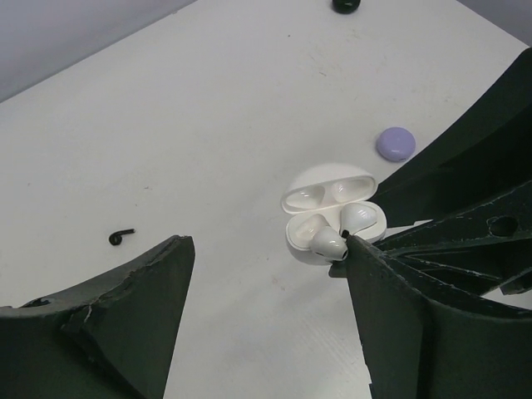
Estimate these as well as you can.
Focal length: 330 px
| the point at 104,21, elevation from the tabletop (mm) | 23 |
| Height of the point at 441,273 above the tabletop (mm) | 233 |
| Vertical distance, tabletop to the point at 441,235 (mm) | 259 |
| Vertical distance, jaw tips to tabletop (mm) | 251 |
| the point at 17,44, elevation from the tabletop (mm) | 51 |
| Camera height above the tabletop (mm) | 395 |
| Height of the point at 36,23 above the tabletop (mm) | 66 |
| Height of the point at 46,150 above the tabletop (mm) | 0 |
